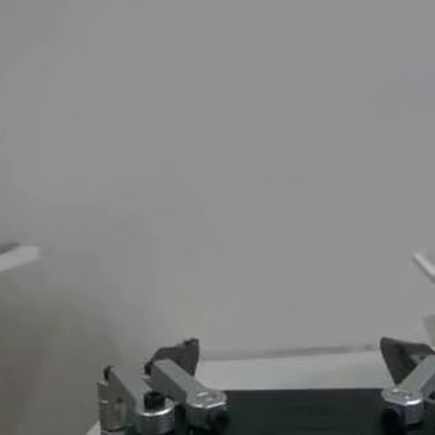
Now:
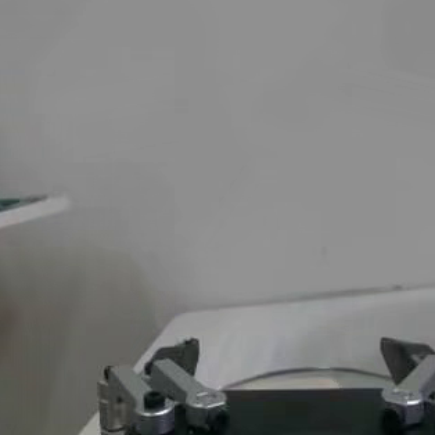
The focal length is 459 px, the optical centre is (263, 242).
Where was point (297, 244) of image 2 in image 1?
[270, 298]
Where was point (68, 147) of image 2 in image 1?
[44, 193]
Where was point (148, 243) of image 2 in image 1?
[121, 291]
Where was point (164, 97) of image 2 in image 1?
[141, 149]
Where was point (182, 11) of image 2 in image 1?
[162, 67]
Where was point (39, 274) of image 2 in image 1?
[8, 320]
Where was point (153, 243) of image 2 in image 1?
[125, 291]
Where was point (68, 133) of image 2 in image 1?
[44, 180]
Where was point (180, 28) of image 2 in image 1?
[160, 83]
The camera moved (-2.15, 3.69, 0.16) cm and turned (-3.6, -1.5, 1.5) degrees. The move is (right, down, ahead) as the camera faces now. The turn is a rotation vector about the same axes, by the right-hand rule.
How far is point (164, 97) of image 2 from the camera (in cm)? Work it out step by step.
Same point in image 1: (141, 149)
Lens distortion: small
With the camera's turn undone = (141, 149) rotated by (3.6, 1.5, -1.5) degrees = (149, 122)
Parallax in y = 122 − 97 = 25 px
Pixels from centre = 122 − 242 = -120 px
Depth = (focal length × move down − pixels from centre × move ahead) / parallax = (459 × 3.69 − (-120) × 0.16) / 25 = (1693.71 − (-19.2)) / 25 = 1712.91 / 25 = 68.5 cm
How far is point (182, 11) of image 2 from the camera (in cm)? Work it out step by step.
Same point in image 1: (162, 67)
Lens distortion: small
With the camera's turn undone = (162, 67) rotated by (3.6, 1.5, -1.5) degrees = (167, 37)
Parallax in y = 37 − 11 = 26 px
Pixels from centre = 37 − 242 = -205 px
Depth = (focal length × move down − pixels from centre × move ahead) / parallax = (459 × 3.69 − (-205) × 0.16) / 26 = (1693.71 − (-32.8)) / 26 = 1726.51 / 26 = 66.4 cm
